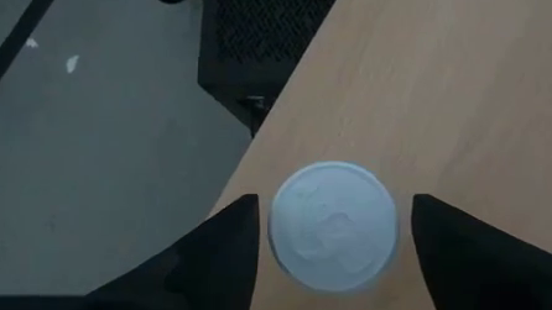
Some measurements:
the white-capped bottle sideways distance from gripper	Left 0.2 cm.
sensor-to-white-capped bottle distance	10.0 cm.
